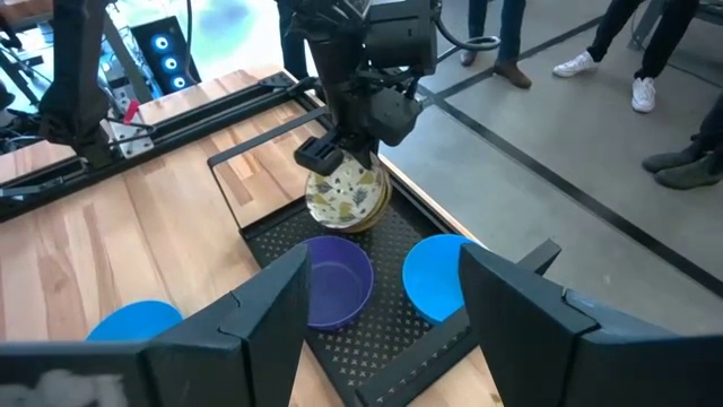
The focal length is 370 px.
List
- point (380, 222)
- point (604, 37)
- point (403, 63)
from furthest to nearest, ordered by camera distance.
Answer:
1. point (604, 37)
2. point (380, 222)
3. point (403, 63)

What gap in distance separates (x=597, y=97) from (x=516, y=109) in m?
0.495

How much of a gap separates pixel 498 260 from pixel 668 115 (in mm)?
2563

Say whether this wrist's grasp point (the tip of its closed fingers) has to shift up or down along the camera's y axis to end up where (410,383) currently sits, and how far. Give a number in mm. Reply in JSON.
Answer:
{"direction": "down", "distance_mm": 181}

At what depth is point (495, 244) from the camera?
150.7 cm

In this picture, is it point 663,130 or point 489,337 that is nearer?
point 489,337

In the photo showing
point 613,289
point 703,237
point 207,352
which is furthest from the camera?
point 703,237

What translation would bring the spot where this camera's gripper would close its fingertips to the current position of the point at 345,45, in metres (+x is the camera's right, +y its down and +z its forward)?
(-0.025, -0.172, 0.254)

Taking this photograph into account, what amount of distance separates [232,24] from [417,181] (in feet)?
7.767

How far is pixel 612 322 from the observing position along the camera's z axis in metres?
0.063

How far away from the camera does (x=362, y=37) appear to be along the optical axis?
359 millimetres

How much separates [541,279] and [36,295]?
645mm

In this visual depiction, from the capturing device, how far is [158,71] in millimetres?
2154

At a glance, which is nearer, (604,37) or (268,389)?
(268,389)

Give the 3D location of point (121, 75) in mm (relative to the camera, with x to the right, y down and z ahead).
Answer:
(-1169, -618, 1783)

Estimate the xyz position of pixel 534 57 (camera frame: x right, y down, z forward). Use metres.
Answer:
(1.185, -0.980, 2.478)

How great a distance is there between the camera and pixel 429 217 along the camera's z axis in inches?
21.03

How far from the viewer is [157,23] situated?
202.0cm

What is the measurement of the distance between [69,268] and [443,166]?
156.7 centimetres

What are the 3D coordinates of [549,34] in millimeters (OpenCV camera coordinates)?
(1376, -1213, 2648)

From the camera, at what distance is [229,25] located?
3.081m

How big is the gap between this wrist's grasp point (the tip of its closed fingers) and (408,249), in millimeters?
416

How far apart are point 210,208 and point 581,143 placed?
193.1 cm

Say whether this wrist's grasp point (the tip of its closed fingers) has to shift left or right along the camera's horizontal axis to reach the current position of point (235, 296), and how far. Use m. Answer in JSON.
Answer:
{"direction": "left", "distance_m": 0.035}

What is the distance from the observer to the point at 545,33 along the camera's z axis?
266.5 cm

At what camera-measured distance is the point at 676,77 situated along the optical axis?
2203 millimetres

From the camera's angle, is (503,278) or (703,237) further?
(703,237)
